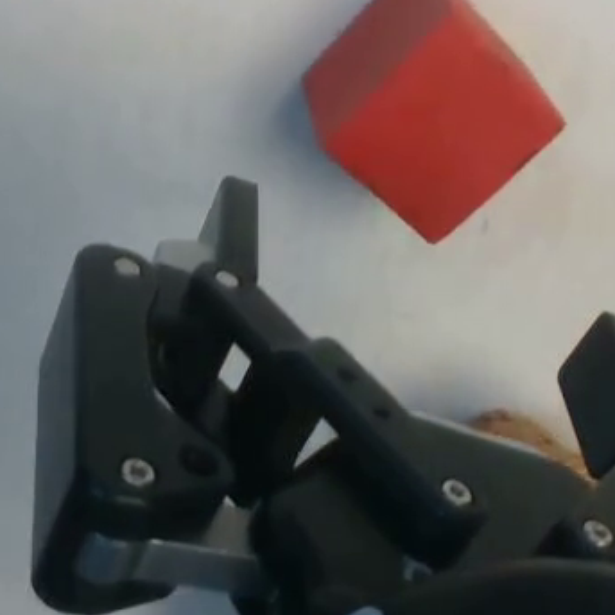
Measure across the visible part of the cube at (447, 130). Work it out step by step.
Physical size ≈ 6.7 cm
Edges: (349, 25), (501, 187)
Size in pixels = √((501 - 349)² + (187 - 25)²) = 222 px
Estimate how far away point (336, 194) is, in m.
0.362
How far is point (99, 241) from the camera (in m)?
0.365
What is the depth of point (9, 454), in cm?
41.7
